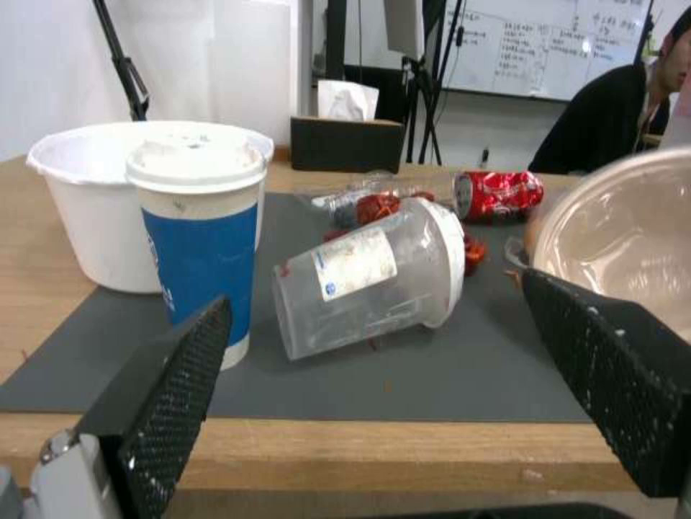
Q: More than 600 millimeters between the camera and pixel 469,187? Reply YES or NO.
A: NO
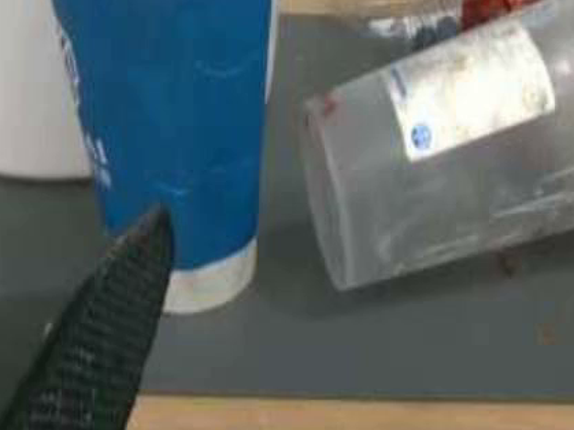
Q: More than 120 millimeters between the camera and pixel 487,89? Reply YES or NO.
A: YES
